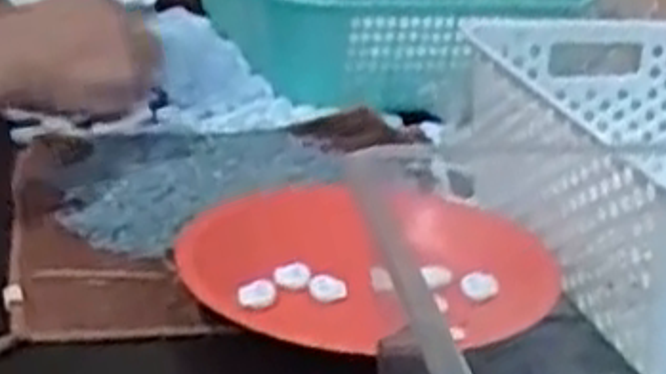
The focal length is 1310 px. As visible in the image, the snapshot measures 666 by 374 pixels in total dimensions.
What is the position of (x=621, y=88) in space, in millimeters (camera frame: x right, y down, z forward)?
(198, -68, 892)

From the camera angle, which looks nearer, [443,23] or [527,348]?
[527,348]

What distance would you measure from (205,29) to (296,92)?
0.563 feet

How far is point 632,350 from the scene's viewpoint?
0.63 metres

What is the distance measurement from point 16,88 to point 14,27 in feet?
0.12

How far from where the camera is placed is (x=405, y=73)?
3.346ft

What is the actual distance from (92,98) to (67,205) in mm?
69

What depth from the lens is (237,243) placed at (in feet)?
2.42

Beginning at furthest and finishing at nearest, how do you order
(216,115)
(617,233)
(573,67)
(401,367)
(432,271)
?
(216,115) > (573,67) > (432,271) > (617,233) > (401,367)

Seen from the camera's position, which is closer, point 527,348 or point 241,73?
point 527,348

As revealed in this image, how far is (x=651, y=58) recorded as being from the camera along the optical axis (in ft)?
2.91

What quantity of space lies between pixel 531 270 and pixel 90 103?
30.3 centimetres

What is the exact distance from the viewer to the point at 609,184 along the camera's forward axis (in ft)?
2.10

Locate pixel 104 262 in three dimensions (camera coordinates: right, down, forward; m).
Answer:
(-0.124, 0.041, 0.729)

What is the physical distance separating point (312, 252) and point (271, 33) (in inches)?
15.82

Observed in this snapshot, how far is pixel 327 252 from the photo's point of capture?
2.410ft

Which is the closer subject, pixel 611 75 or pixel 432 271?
pixel 432 271

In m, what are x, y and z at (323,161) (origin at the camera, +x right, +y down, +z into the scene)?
(-0.006, -0.017, 0.889)

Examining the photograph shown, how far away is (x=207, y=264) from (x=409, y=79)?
0.34 metres

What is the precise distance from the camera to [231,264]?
739 millimetres

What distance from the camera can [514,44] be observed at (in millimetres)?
862

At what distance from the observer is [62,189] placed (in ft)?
2.72

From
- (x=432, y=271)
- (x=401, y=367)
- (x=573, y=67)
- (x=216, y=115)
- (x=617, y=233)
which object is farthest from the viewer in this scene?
(x=216, y=115)
